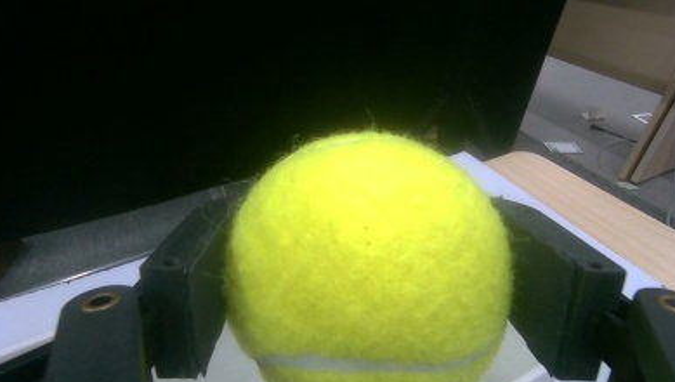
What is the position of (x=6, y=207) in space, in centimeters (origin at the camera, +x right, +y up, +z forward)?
(-85.4, -4.3, 94.0)

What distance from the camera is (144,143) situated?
38.78 inches

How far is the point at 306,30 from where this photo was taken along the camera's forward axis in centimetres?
98.6

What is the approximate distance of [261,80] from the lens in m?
1.01

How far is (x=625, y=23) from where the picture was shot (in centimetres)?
136.1

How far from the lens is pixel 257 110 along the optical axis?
1.06m

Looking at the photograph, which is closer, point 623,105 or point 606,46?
point 606,46

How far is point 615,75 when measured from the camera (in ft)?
4.70

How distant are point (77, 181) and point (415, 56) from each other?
102.6 cm

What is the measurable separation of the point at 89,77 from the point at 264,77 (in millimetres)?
410

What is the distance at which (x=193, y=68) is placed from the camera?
0.92 metres

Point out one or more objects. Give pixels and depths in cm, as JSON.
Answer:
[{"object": "yellow tennis ball", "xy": [368, 268], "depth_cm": 5.7}]

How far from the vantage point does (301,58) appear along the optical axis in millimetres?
1024

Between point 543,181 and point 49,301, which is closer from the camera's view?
point 49,301

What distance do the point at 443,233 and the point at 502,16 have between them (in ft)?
4.13

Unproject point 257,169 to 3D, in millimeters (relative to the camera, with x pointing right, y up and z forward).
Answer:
(-254, 69, 1194)

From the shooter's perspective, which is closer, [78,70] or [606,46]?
[78,70]

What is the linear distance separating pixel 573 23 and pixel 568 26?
2.4cm
